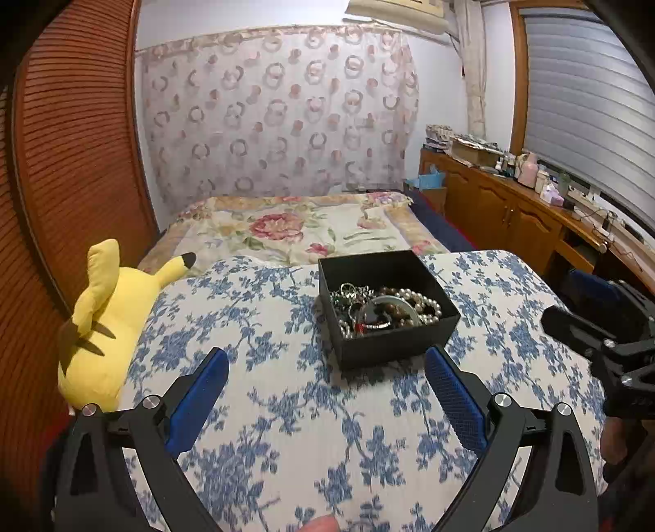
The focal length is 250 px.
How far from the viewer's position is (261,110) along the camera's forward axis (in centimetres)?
159.8

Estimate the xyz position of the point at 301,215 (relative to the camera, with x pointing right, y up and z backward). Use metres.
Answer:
(-0.130, 0.320, -1.235)

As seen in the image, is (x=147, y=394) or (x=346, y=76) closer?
(x=147, y=394)

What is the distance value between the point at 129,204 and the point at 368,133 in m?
1.833

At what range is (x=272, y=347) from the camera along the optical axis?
10.73 inches

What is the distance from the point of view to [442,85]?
5.338ft

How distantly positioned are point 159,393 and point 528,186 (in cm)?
196.1

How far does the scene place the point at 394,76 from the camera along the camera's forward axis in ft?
5.100

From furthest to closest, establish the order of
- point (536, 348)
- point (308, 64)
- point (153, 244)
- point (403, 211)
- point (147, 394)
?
point (308, 64) → point (403, 211) → point (153, 244) → point (536, 348) → point (147, 394)

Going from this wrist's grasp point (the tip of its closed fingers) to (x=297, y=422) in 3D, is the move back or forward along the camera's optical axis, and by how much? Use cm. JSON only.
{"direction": "forward", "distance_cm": 7.3}

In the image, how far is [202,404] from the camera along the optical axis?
0.078m

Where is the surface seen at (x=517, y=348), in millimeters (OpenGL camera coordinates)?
(252, -92, -255)

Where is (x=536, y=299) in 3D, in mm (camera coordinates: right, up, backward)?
(363, -36, -324)

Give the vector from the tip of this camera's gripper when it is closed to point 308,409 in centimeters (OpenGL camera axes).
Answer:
(-1.8, -8.8, -8.4)

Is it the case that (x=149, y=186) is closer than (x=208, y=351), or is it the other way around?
(x=208, y=351)

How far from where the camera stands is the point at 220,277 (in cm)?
37.1

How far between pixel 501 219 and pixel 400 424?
5.210 ft

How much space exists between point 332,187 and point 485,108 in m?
1.610

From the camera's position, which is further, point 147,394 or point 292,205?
point 292,205

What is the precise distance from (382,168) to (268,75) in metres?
1.273

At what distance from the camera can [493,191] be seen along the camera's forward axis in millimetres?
1317

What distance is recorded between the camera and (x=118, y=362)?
0.354 m

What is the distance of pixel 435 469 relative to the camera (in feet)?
0.520

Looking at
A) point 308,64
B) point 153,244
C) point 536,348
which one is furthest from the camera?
point 308,64

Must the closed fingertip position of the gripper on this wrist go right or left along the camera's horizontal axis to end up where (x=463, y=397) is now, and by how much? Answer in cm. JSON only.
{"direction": "right", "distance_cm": 4.9}

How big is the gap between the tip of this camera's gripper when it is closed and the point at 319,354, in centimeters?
14.4

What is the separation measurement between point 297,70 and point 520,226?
1.919 metres
